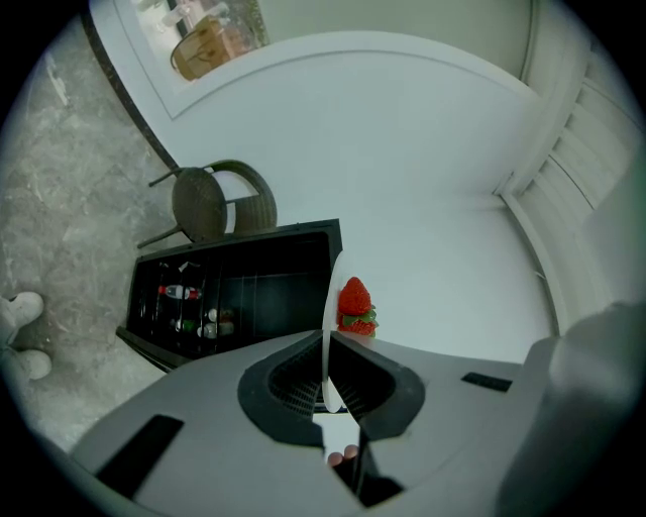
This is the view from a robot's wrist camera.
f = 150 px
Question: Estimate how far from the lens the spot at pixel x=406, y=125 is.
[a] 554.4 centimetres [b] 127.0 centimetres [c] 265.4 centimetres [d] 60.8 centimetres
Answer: [d]

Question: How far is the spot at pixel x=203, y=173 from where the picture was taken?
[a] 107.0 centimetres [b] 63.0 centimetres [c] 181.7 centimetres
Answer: [b]

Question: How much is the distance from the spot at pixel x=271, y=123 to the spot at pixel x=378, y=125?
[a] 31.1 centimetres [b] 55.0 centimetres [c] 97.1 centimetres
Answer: [b]

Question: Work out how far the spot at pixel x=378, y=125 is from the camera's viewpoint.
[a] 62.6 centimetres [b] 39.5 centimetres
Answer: [a]

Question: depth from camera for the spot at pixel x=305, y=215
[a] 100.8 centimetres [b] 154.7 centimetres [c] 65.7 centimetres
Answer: [a]

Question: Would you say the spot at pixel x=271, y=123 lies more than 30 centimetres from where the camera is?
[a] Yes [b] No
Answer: [a]

